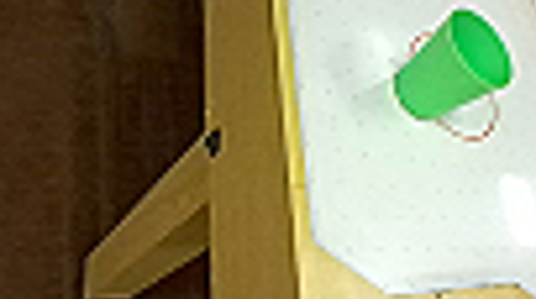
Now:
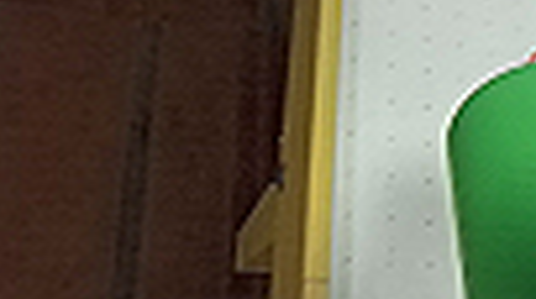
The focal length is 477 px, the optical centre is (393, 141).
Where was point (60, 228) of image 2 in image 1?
out of view
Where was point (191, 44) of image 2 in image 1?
[10, 59]
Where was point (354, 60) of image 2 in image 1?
[293, 32]
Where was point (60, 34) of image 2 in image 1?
out of view
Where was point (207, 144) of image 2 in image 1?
[37, 168]
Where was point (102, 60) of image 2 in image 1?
out of view
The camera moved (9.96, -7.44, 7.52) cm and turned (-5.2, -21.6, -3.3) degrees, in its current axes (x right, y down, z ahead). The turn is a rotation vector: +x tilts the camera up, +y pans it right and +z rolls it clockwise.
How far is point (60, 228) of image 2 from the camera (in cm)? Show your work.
Match in image 1: out of view, so can't triangulate
Estimated depth ≈ 88.1 cm
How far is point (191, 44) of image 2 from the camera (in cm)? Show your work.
Match in image 1: (10, 59)
Lens distortion: small
With the camera's turn undone = (10, 59) rotated by (5.2, 21.6, 3.3) degrees = (247, 19)
Parallax in x = 247 − 191 = 56 px
Pixels from centre = 247 − 393 = -146 px
Depth = (focal length × move right − pixels from centre × move ahead) ÷ parallax = (477 × 9.96 − (-146) × 7.52) ÷ 56 = (4750.92 − (-1097.92)) ÷ 56 = 5848.84 ÷ 56 = 104.4 cm
